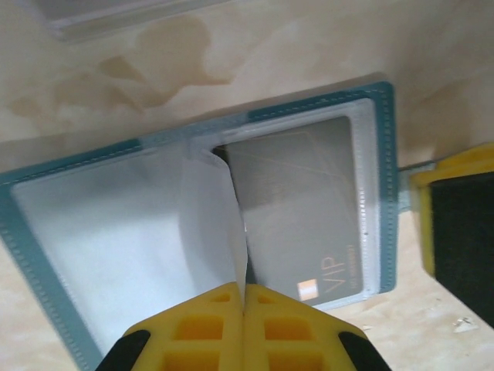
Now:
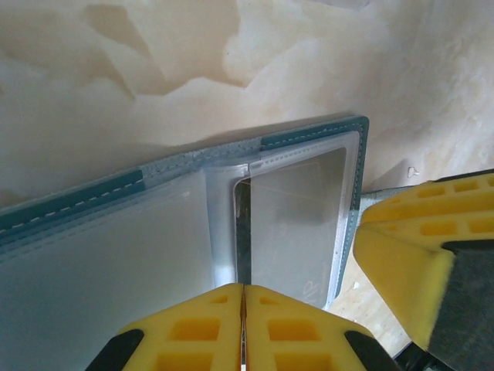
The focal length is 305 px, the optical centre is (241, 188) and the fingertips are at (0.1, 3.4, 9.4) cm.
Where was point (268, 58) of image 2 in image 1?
[246, 53]
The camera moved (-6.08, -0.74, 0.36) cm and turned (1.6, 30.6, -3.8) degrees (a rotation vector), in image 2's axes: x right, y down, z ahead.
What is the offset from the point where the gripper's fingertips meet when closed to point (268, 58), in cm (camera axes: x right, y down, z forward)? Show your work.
In image 1: (246, 53)
Lens distortion: small
With the camera's turn undone = (246, 53) rotated by (-1.6, -30.6, 3.8) degrees = (79, 40)
Parallax in x = 79 − 268 = -189 px
Pixels from centre = 79 − 241 = -162 px
Depth = (focal length × move right − pixels from centre × move ahead) / parallax = (305 × (-6.08) − (-162) × 0.36) / (-189) = (-1854.4 − (-58.32)) / (-189) = -1796.08 / (-189) = 9.5 cm
Right of the camera = (x − centre x) × depth / focal length = (268 − 241) × 9.5 / 305 = 0.8 cm
Down from the camera = (y − centre y) × depth / focal length = (58 − 188) × 9.5 / 305 = -4.0 cm
From the fingertips = (right, down, depth) − fingertips = (0.8, -4.0, 9.5) − (0.1, 3.4, 9.4) = (0.7, -7.4, 0.1) cm
Between the fingers? no
